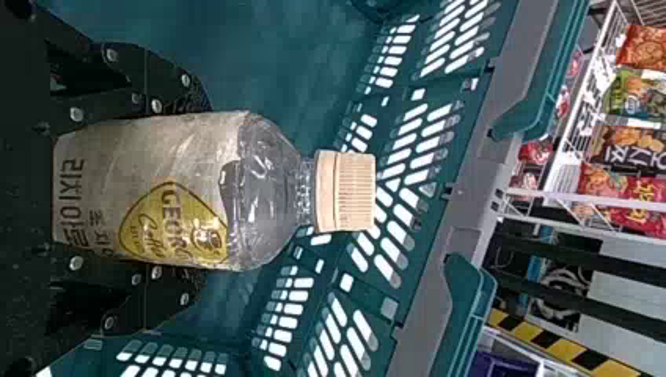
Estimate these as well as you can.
real distance the spot at (647, 321) to the spot at (614, 346): 57 centimetres.
the spot at (391, 269) ↔ the spot at (528, 362) distance: 157 centimetres.
the spot at (377, 189) distance from lens: 29 centimetres.
depth reading for the spot at (391, 269): 24 centimetres.
the spot at (647, 321) z distance from camera: 104 centimetres.
camera range to the spot at (614, 346): 147 centimetres.
